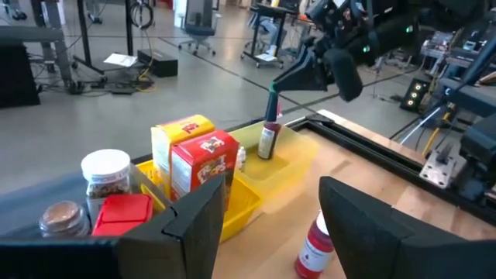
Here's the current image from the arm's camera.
[request] Which of left or right would make the claim 'the spice jar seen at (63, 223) isn't on the gripper's ___' the truth, judging by the camera view?
A: left
B: right
[reply] B: right
[request] Which side should I shove the spice jar from, right or left, so it slides out of the frame across the more distant side edge?
A: left
B: right
[reply] A: left
